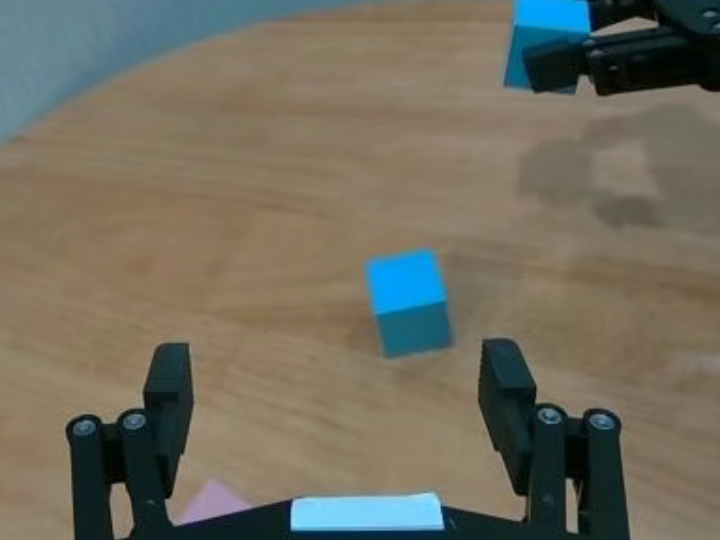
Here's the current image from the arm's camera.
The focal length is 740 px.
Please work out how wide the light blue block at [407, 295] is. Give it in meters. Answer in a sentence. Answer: To fit around the light blue block at [407, 295], the fingers should spread 0.030 meters.
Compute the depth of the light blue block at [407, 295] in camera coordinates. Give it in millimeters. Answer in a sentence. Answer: The light blue block at [407, 295] lies at roughly 303 millimeters from the camera.
